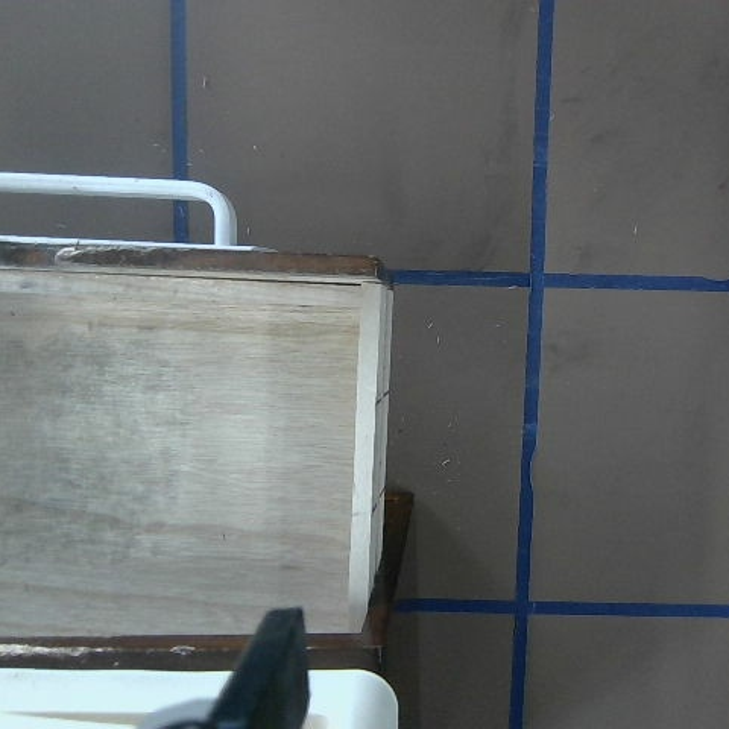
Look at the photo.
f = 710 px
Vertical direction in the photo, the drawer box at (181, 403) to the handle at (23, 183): up.
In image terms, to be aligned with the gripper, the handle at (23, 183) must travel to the right.
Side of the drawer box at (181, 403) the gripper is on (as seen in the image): right
